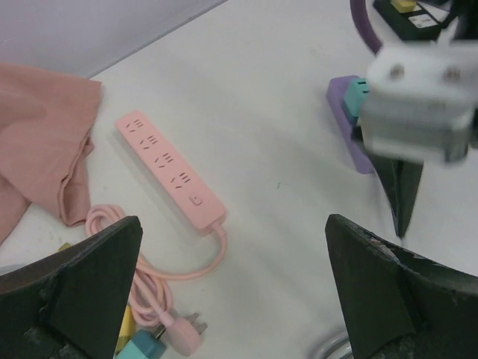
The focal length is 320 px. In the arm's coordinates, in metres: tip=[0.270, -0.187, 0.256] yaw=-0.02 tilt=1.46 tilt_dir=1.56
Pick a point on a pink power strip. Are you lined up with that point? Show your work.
Pink power strip: pixel (200, 205)
Going straight down, the gripper lands at: (256, 318)
Offset right in the image ≈ -0.063 m
Offset up in the image ≈ 0.127 m
Image right, in the arm's axes = (cos(yaw), sin(yaw)) = (cos(-0.02), sin(-0.02)) = (1.000, -0.020)
Image up, in the arm's axes = (-sin(yaw), cos(yaw)) = (0.020, 1.000)
Move = offset right * image right + offset up * image up = -0.063 * (1.000, -0.020) + 0.127 * (0.020, 1.000) = (-0.060, 0.128) m
Target = tip + move = (0.270, -0.187) + (-0.060, 0.128) = (0.210, -0.059) m
Length of the move = sqrt((-0.060)^2 + 0.128^2) = 0.141 m
Lined up (within 0.02 m)? 0.141 >= 0.02, so no
